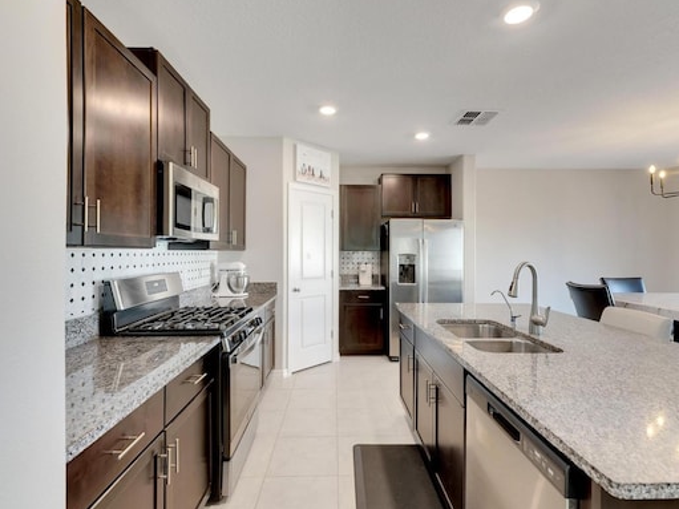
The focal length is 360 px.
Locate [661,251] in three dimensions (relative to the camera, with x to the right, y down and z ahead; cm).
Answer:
(488, -5, 542)

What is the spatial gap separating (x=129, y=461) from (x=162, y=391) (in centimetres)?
24

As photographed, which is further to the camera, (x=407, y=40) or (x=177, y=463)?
(x=407, y=40)

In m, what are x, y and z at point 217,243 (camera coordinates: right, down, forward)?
(-0.98, -0.09, 2.83)

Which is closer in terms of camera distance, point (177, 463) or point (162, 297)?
point (177, 463)

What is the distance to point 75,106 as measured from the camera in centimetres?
119

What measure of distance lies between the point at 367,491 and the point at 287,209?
2668 millimetres

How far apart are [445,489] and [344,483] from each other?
624 millimetres

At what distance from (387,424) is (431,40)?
8.68 feet

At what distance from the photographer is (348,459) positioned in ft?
7.54

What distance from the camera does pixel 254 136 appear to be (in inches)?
149

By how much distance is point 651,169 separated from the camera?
10.6 ft

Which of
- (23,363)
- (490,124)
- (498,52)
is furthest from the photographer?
(490,124)

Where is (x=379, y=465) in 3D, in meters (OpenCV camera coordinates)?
(0.25, 1.30, 2.23)

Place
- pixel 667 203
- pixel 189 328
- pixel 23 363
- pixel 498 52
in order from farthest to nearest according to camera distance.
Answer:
pixel 667 203, pixel 498 52, pixel 189 328, pixel 23 363

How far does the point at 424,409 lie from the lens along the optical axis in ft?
7.03

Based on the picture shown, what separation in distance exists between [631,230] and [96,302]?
6.77 metres

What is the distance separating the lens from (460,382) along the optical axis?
4.98 feet

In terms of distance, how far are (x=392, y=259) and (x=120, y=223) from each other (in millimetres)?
3345

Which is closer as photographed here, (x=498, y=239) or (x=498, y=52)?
(x=498, y=52)

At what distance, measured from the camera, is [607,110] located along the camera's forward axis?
3.07 metres

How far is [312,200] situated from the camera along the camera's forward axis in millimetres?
4104

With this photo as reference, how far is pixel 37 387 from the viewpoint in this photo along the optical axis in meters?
0.59
